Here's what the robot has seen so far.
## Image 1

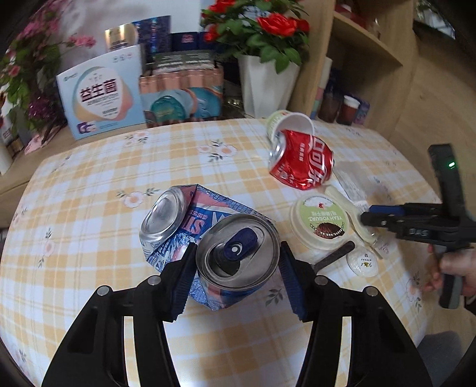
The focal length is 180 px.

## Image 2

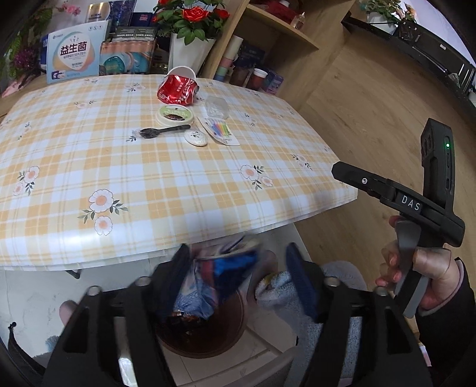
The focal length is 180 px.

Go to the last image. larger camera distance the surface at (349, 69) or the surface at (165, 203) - the surface at (349, 69)
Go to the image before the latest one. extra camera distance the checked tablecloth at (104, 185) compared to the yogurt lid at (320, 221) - 1.3 inches
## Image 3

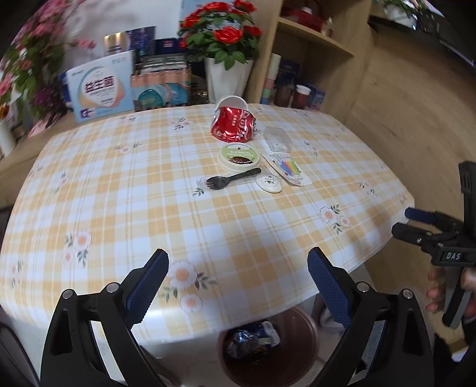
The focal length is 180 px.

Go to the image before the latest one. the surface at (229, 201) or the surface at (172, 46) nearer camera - the surface at (229, 201)
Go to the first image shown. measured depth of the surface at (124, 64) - 11.9 inches
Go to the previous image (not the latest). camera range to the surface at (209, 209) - 10.7 inches
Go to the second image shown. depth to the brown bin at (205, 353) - 12.2 inches
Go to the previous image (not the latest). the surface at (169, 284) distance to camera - 2.9 inches
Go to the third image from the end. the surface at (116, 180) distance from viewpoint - 9.8 inches
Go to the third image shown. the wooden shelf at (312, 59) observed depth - 28.5 inches
